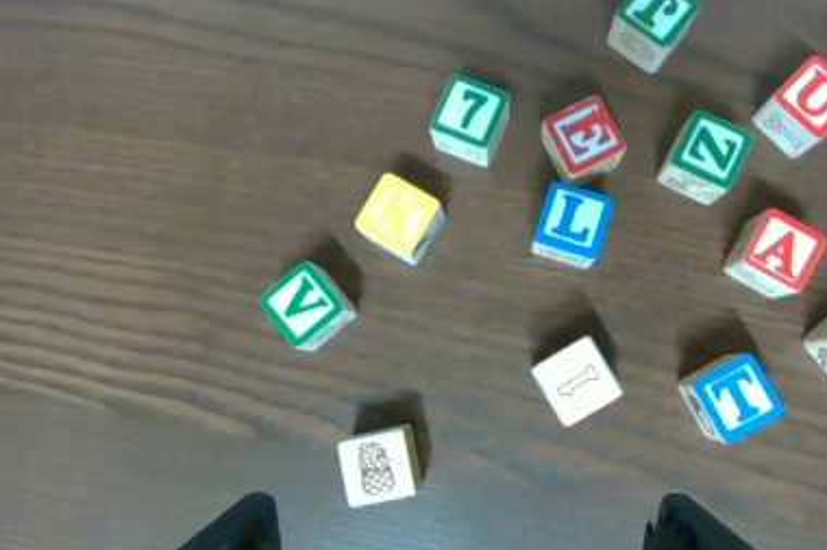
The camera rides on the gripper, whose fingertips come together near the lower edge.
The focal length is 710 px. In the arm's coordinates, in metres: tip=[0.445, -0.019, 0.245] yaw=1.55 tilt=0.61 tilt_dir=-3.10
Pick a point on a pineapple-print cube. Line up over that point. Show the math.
Pineapple-print cube: at (381, 472)
Going straight down, the gripper lands at: (474, 434)
Offset right in the picture ≈ -0.041 m
Offset up in the picture ≈ -0.016 m
Picture right, in the arm's axes = (cos(yaw), sin(yaw)) = (cos(1.55), sin(1.55)) = (0.021, 1.000)
Picture up, in the arm's axes = (-sin(yaw), cos(yaw)) = (-1.000, 0.021)
Move = offset right × picture right + offset up × picture up = -0.041 × (0.021, 1.000) + (-0.016) × (-1.000, 0.021) = (0.015, -0.041) m
Goal = tip + move = (0.445, -0.019) + (0.015, -0.041) = (0.460, -0.060) m
Distance to move = √(0.015² + (-0.041)²) = 0.044 m
Already lined up (within 0.02 m)? 0.044 ≥ 0.02, so no
